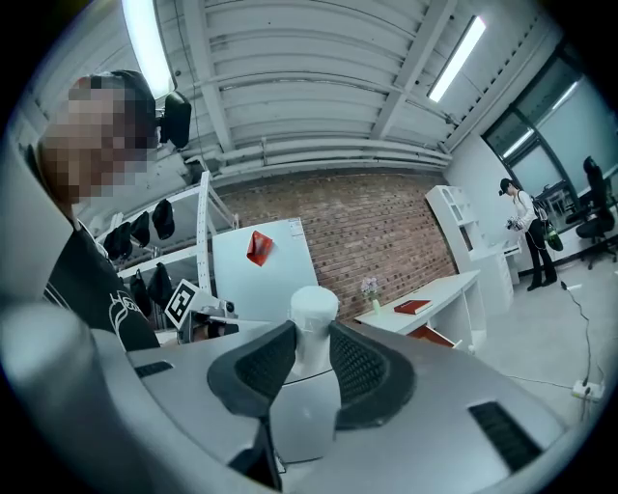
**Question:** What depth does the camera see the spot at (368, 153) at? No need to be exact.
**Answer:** 1.7 m.

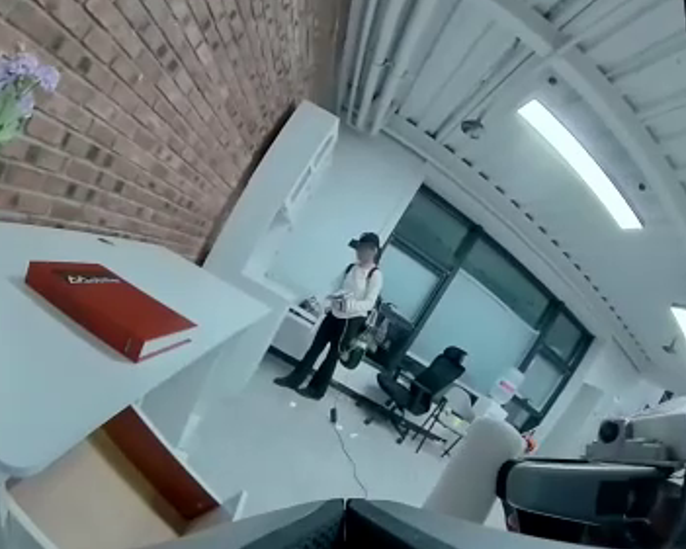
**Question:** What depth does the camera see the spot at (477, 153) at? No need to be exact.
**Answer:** 3.1 m.

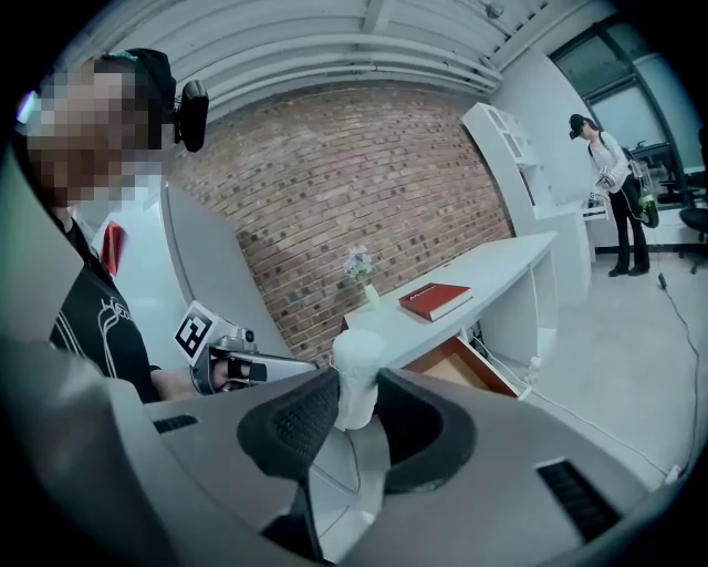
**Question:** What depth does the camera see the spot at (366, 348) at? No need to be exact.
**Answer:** 0.1 m.

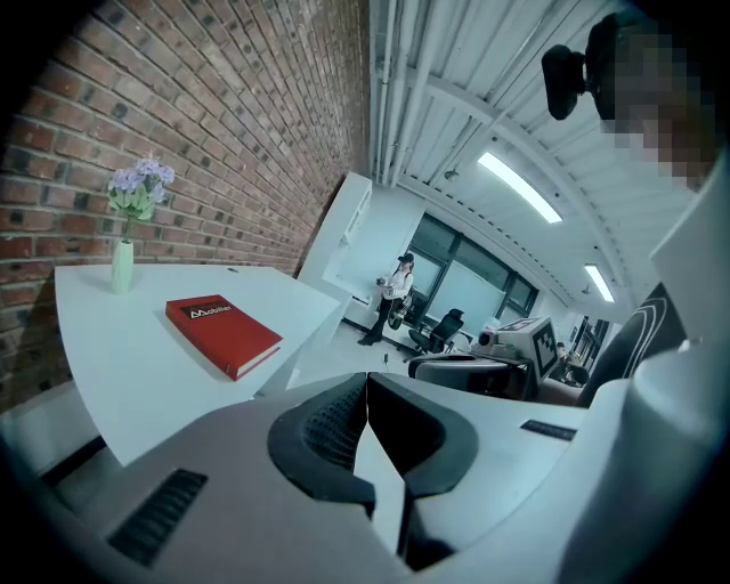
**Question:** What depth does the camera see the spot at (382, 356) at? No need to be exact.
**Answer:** 2.6 m.

